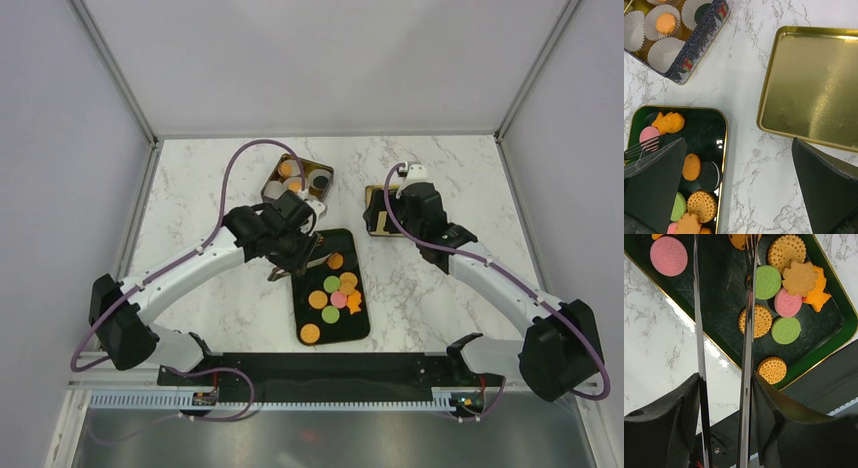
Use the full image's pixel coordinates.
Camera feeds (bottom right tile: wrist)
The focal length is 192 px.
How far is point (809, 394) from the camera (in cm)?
34.8
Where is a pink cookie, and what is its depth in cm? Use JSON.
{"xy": [669, 256], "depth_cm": 23.1}
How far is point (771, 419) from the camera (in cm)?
7.9
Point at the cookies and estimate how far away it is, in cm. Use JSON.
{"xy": [768, 282], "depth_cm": 24.6}
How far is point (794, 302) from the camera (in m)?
0.266
